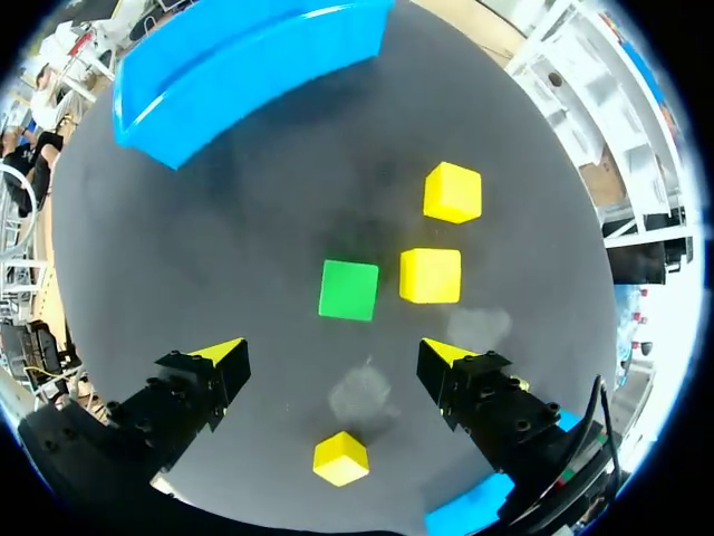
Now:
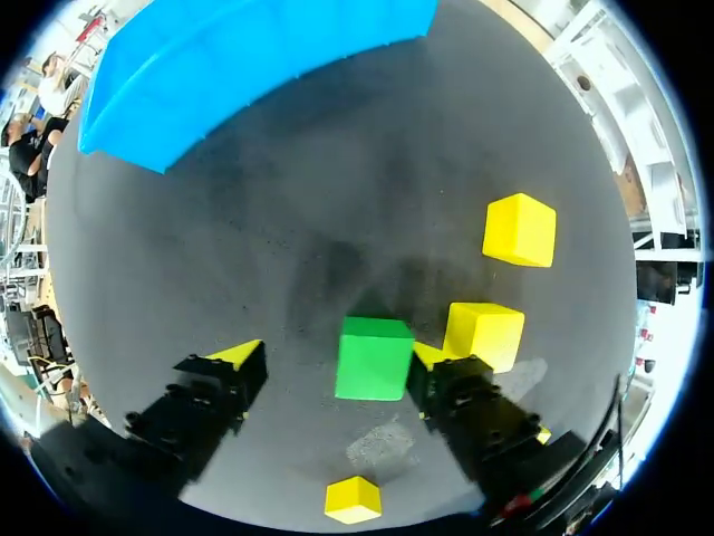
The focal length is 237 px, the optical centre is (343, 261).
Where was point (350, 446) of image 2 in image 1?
[332, 393]
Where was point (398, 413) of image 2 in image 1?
[371, 354]
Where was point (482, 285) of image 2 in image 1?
[427, 239]
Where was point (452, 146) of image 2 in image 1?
[395, 138]
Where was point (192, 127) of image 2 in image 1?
[200, 135]
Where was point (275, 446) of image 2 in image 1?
[265, 400]
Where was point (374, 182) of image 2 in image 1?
[335, 168]
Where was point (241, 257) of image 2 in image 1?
[239, 228]
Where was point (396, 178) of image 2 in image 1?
[351, 164]
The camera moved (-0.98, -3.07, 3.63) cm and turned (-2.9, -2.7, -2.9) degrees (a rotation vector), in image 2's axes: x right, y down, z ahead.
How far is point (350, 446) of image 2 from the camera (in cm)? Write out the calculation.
In image 1: (332, 393)
Lens distortion: too large to triangulate
Depth by eye ≈ 11.2 cm
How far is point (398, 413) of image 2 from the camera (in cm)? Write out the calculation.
In image 1: (371, 354)
Lens distortion: too large to triangulate
Depth by eye ≈ 11.0 cm
